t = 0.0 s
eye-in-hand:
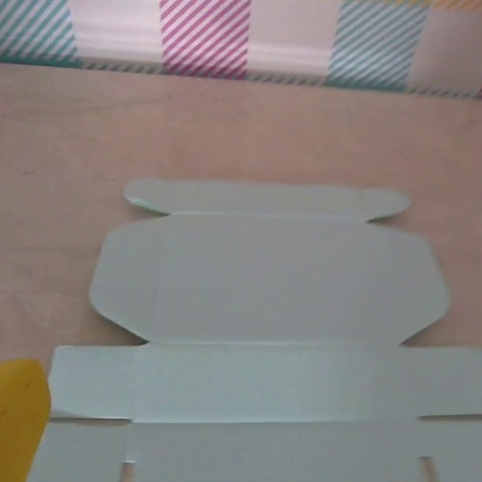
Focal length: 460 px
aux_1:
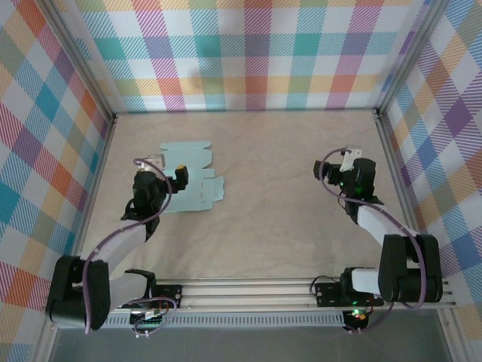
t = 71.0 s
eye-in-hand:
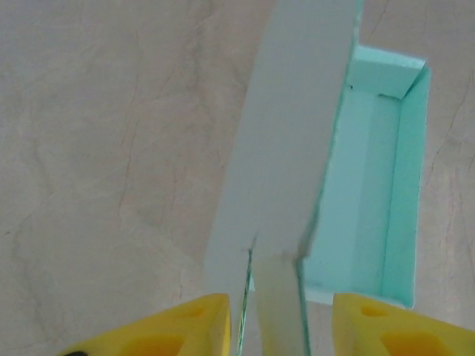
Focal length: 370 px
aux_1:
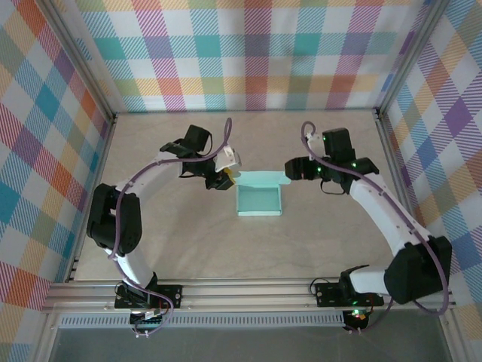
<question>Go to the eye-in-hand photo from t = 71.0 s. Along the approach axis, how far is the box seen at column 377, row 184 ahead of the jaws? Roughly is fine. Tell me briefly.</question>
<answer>14cm ahead.</answer>
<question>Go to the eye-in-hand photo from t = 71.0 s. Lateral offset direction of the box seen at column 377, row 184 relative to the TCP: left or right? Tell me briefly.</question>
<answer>Looks like right.</answer>
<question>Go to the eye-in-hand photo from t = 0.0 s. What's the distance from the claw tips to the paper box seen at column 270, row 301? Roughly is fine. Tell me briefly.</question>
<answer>Around 20cm to the paper box seen at column 270, row 301.</answer>
